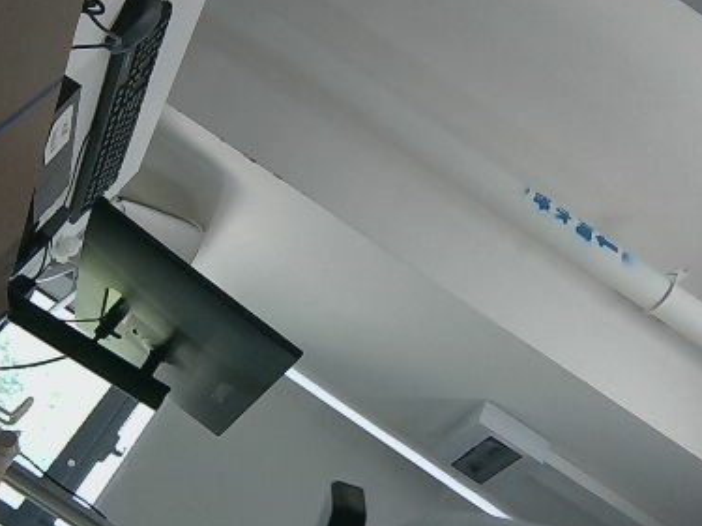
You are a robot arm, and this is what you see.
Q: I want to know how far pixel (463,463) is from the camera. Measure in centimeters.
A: 285.4 centimeters
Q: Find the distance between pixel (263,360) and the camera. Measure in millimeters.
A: 1103 millimeters
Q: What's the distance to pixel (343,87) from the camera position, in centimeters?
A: 260.8 centimeters
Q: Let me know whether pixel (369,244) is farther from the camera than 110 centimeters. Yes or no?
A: yes
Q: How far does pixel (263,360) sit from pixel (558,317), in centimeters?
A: 166.5 centimeters
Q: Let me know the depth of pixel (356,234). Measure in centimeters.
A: 247.7 centimeters
